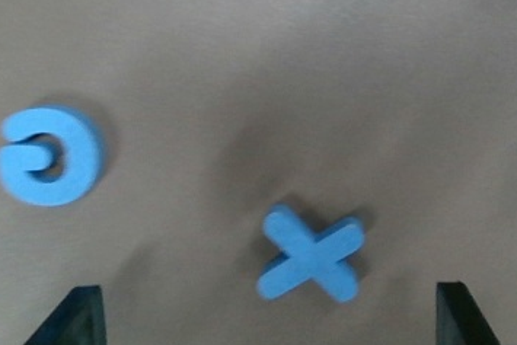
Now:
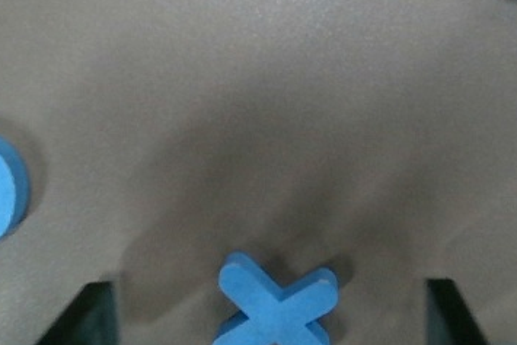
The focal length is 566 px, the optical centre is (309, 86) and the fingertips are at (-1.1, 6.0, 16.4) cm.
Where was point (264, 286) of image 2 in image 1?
[302, 231]
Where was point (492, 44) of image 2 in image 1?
[488, 28]
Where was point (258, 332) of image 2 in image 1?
[297, 269]
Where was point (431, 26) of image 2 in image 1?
[437, 15]
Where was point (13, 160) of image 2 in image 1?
[94, 130]
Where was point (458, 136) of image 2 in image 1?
[460, 105]
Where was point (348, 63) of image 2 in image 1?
[369, 46]
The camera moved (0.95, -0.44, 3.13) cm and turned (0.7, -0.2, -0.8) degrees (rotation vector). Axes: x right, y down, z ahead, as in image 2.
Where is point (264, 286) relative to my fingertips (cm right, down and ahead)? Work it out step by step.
Match in image 1: (302, 231)
Lens distortion: small
Corrected for the turn = (302, 231) rotated by (-0.7, 0.2, 0.8) degrees = (302, 238)
Shift in y = 238 - 286 = -48 px
Pixels from centre = 238 - 86 = 152 px
Depth = (focal length × move down - pixels from centre × move ahead) / shift = (566 × (-0.44) - 152 × 3.13) / (-48) = (-249.04 - 475.76) / (-48) = -724.8 / (-48) = 15.1 cm
Right of the camera = (x - centre x) × depth / focal length = (264 - 309) × 15.1 / 566 = -1.2 cm
Down from the camera = (y - centre y) × depth / focal length = (286 - 86) × 15.1 / 566 = 5.3 cm
From the fingertips = (right, down, depth) - fingertips = (-1.2, 5.3, 15.1) - (-1.1, 6.0, 16.4) = (-0.1, -0.7, -1.3) cm
If I closed now, would that point be between the fingertips? yes
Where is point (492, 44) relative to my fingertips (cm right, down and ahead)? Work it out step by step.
Match in image 1: (488, 28)
Lens distortion: small
Corrected for the turn = (488, 28) rotated by (-0.7, 0.2, 0.8) degrees = (491, 37)
Shift in y = 37 - 44 = -7 px, too small to triangulate
Depth ≈ 14.9 cm
Right of the camera = (x - centre x) × depth / focal length = (492 - 309) × 14.9 / 566 = 4.8 cm
Down from the camera = (y - centre y) × depth / focal length = (44 - 86) × 14.9 / 566 = -1.1 cm
From the fingertips = (right, down, depth) - fingertips = (4.8, -1.1, 14.9) - (-1.1, 6.0, 16.4) = (5.9, -7.1, -1.5) cm
If I closed now, would that point be between the fingertips? no
